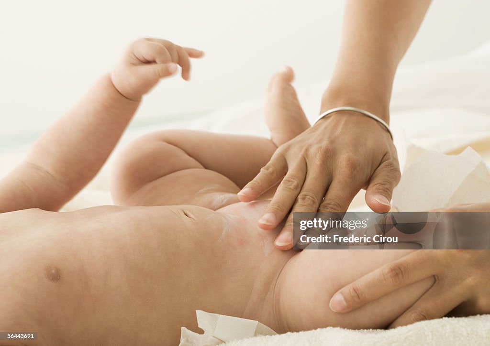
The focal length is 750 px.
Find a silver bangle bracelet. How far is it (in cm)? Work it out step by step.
Pixel: (357, 111)
Endpoints: (324, 111), (387, 124)
Size in pixels = √((387 - 324)² + (124 - 111)²) = 64 px
Physical size ≈ 6.0 cm
Depth = focal length × physical size / size in pixels = 750 × 6.0 / 64 = 70.3 cm
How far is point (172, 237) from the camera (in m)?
0.594
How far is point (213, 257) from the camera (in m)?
0.595
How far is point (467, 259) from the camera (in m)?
0.528
